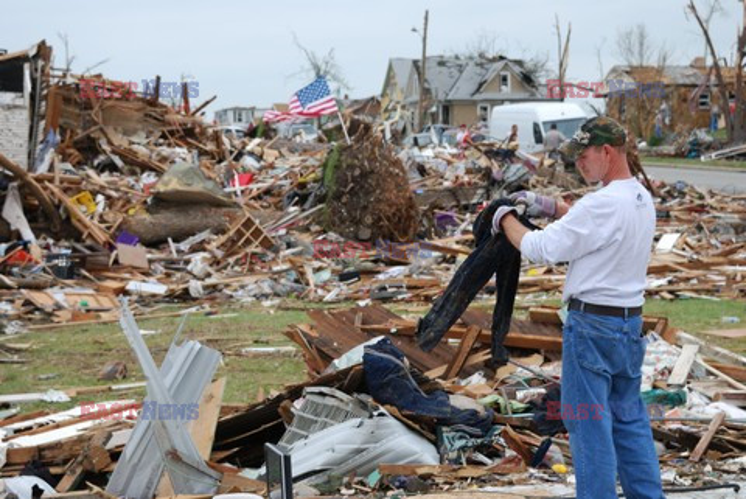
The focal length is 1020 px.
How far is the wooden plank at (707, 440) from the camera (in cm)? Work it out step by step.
Opposite edges: (722, 412), (692, 462)
Physical size: about 36.8 cm
Apparent size = sqrt((722 - 692)^2 + (462 - 412)^2) = 58 px
Distance = focal length * physical size / apparent size = 1020 * 36.8 / 58 = 647.2 cm
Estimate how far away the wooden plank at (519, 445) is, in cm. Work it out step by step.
Opposite edges: (502, 428), (531, 460)
Physical size: about 26.8 cm
Apparent size = sqrt((531 - 502)^2 + (460 - 428)^2) = 43 px
Distance = focal length * physical size / apparent size = 1020 * 26.8 / 43 = 635.7 cm
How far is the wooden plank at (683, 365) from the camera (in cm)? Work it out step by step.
Opposite edges: (693, 344), (674, 386)
Physical size: about 35.4 cm
Apparent size = sqrt((693 - 674)^2 + (386 - 344)^2) = 46 px
Distance = focal length * physical size / apparent size = 1020 * 35.4 / 46 = 785.0 cm
